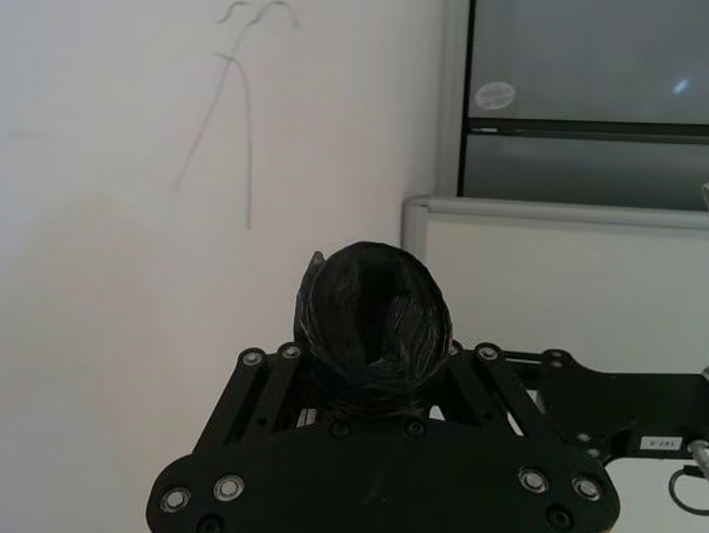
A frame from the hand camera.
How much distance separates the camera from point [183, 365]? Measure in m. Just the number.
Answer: 0.312
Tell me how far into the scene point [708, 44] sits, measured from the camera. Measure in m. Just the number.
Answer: 1.152
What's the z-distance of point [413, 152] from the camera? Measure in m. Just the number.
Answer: 1.081
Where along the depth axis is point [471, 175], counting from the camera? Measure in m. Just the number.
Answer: 1.337
